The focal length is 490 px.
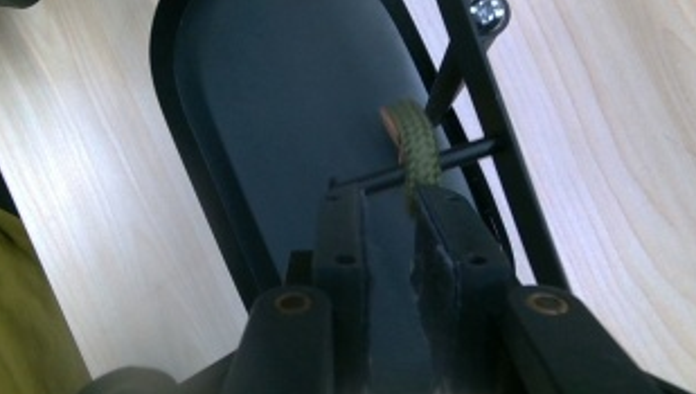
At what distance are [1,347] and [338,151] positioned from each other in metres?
0.292

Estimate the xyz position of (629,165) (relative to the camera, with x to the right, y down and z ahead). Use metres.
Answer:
(0.167, -0.019, 0.290)

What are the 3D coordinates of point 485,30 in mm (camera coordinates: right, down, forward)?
(36, -44, 128)

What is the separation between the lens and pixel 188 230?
31.6 centimetres

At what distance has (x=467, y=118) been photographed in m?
0.295

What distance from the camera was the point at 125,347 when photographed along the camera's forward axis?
32.2 centimetres

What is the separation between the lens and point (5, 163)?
1.068 feet

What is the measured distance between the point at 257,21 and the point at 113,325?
0.721 ft

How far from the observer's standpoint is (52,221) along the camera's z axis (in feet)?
1.062

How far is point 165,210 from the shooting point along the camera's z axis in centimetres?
31.7

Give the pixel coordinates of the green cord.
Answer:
[415,151]

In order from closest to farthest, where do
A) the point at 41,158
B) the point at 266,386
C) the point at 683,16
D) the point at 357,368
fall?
1. the point at 266,386
2. the point at 357,368
3. the point at 683,16
4. the point at 41,158

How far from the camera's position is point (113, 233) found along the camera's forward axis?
0.320 m

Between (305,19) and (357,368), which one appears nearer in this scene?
(357,368)

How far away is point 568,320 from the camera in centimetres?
6.5

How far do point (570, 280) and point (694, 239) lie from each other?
0.075m

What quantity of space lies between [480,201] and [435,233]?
21.2cm

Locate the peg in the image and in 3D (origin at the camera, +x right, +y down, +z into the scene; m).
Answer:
(456, 156), at (0.024, -0.009, 0.109)

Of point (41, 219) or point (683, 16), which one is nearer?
point (683, 16)
